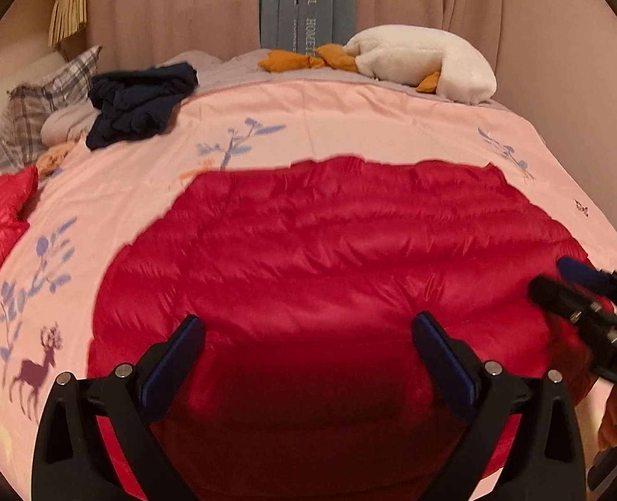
The difference in camera distance, point (458, 111) minus point (460, 394), is 0.443 m.
Along the camera's viewing axis, point (119, 259) is 0.144 m out.
The distance from point (117, 169) to point (289, 351) is 0.471 m.
Point (117, 169) lies at roughly 0.360 m from the camera.
